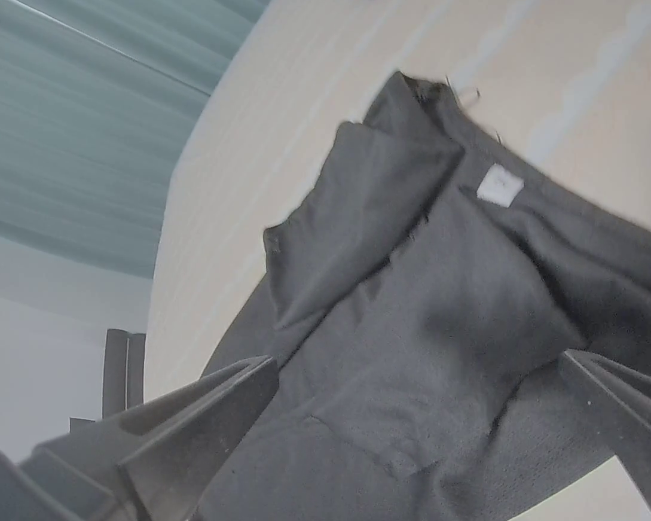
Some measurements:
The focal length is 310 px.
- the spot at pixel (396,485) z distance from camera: 0.154 m
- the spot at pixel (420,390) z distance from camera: 0.151 m
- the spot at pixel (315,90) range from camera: 0.329 m
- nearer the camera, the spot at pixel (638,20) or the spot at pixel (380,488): The spot at pixel (638,20)
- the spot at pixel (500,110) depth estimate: 0.138 m
